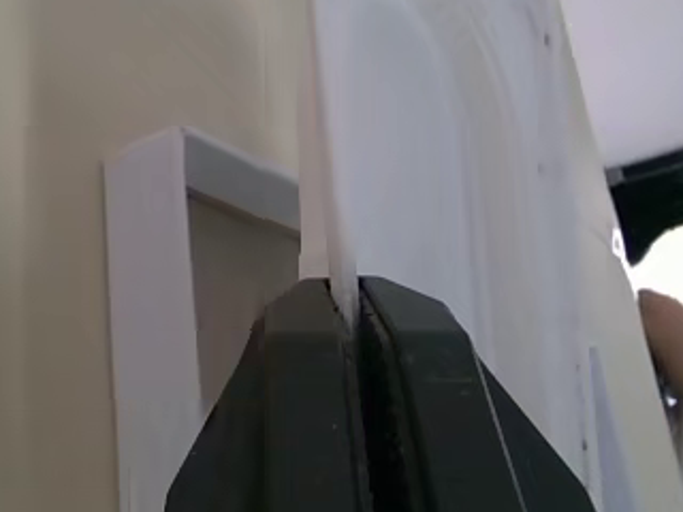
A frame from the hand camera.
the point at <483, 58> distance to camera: 18.8cm
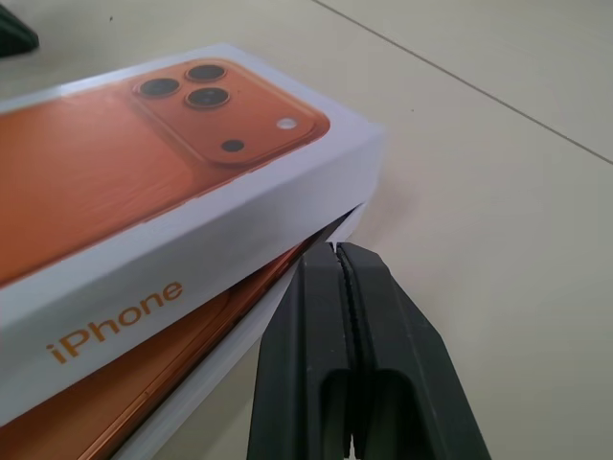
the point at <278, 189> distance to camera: 10.4cm
